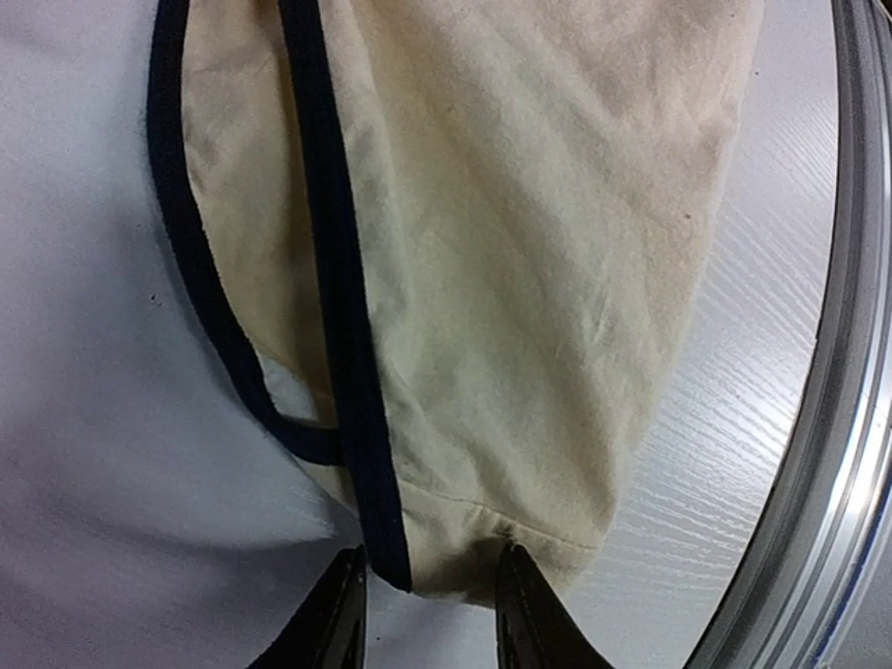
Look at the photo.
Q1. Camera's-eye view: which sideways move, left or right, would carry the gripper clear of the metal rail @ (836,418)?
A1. left

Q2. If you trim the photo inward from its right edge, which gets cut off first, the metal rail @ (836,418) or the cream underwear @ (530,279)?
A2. the metal rail

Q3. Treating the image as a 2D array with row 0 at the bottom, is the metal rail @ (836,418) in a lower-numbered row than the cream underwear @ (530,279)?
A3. yes

